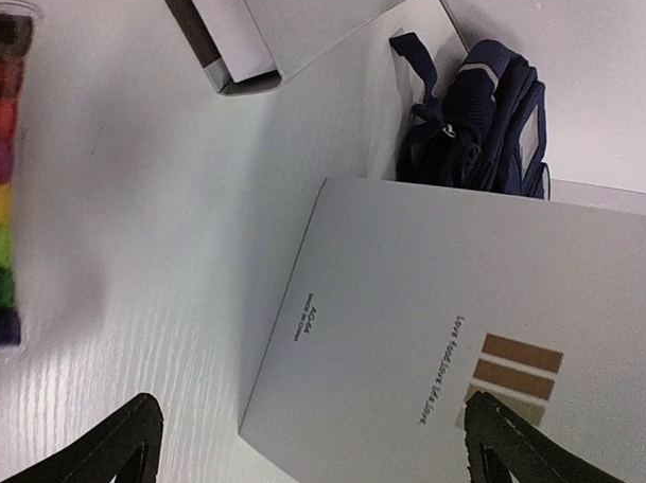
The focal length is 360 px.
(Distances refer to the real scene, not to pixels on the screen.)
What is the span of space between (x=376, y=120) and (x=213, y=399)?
0.633ft

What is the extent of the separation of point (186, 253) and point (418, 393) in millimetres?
110

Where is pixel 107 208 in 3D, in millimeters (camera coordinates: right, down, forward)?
(-75, -11, 110)

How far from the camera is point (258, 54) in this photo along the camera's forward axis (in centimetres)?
10.8

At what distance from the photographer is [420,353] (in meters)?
0.140

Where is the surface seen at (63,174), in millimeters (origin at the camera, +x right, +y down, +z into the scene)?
(-85, -22, 95)

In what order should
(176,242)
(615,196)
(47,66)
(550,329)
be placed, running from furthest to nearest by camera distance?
(615,196)
(176,242)
(550,329)
(47,66)

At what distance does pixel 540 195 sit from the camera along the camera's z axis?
426 mm

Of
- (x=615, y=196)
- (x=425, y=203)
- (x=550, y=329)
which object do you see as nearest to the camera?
(x=550, y=329)

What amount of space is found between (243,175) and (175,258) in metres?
0.047

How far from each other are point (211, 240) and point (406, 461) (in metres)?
0.123

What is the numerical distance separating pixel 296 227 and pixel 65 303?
0.387ft

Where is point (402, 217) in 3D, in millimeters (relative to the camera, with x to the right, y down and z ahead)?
(37, -11, 164)

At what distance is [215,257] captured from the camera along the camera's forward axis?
0.151m

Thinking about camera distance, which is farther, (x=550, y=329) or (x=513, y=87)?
(x=513, y=87)

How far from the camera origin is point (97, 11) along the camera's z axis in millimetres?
89

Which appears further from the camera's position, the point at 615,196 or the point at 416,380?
the point at 615,196

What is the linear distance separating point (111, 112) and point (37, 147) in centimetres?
2.9

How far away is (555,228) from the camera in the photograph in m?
0.123

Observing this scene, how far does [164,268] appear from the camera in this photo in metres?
0.133

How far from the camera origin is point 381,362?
0.148m

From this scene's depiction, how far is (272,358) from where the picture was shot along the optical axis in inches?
7.20
